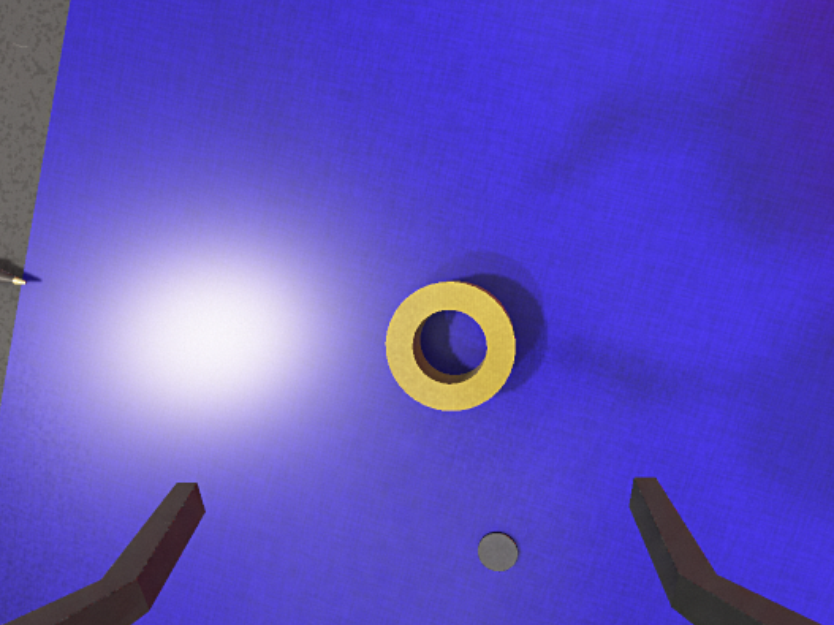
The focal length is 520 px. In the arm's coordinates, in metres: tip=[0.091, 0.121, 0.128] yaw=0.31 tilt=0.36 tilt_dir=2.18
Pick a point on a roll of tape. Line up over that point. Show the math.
Roll of tape: pixel (437, 382)
Going straight down, the gripper lands at: (457, 392)
Error right in the picture ≈ -0.009 m
Error up in the picture ≈ 0.005 m
Picture right, in the arm's axes = (cos(yaw), sin(yaw)) = (cos(0.31), sin(0.31)) = (0.952, 0.305)
Picture up, in the arm's axes = (-sin(yaw), cos(yaw)) = (-0.305, 0.952)
Move = error right · picture right + error up · picture up = -0.009 · (0.952, 0.305) + 0.005 · (-0.305, 0.952) = (-0.010, 0.002) m
Goal = tip + move = (0.091, 0.121) + (-0.010, 0.002) = (0.081, 0.123) m
Distance to move = √((-0.010)² + 0.002²) = 0.010 m
Lined up before the move (within 0.02 m)? 0.010 < 0.02, so yes
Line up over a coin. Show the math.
Coin: pixel (497, 551)
Going straight down, the gripper lands at: (457, 392)
Error right in the picture ≈ 0.015 m
Error up in the picture ≈ -0.080 m
Picture right, in the arm's axes = (cos(yaw), sin(yaw)) = (cos(0.31), sin(0.31)) = (0.952, 0.305)
Picture up, in the arm's axes = (-sin(yaw), cos(yaw)) = (-0.305, 0.952)
Move = error right · picture right + error up · picture up = 0.015 · (0.952, 0.305) + (-0.080) · (-0.305, 0.952) = (0.039, -0.072) m
Goal = tip + move = (0.091, 0.121) + (0.039, -0.072) = (0.130, 0.049) m
Distance to move = √(0.039² + (-0.072)²) = 0.082 m
Lined up before the move (within 0.02 m)? 0.082 ≥ 0.02, so no
